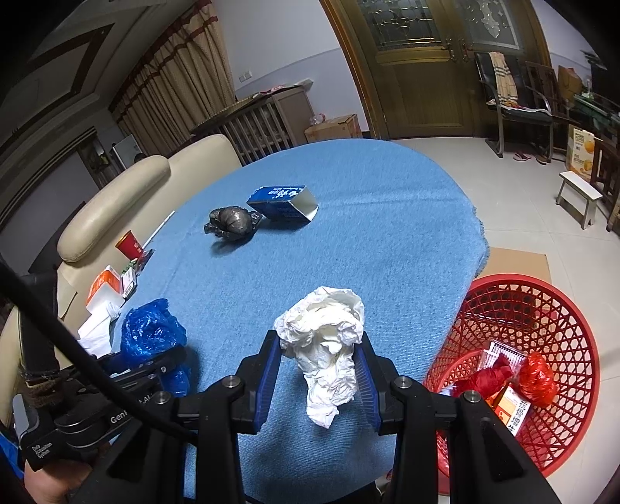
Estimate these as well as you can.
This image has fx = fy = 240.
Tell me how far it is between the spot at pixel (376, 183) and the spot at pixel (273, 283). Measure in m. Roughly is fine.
The 3D distance between the spot at pixel (376, 183) and the spot at pixel (273, 283) comes to 0.23 m.
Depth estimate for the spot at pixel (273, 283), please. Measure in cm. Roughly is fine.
In this image, the depth of the spot at pixel (273, 283) is roughly 27 cm.
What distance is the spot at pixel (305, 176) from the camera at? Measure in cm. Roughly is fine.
From where the picture was taken, the spot at pixel (305, 176) is about 48 cm away.
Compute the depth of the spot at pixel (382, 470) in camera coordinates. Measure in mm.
The spot at pixel (382, 470) has a depth from the camera of 119 mm.
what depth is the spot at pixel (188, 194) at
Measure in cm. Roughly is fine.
From the viewpoint of this photo, the spot at pixel (188, 194) is 80 cm away.
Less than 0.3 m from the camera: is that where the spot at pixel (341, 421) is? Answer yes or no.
Yes.
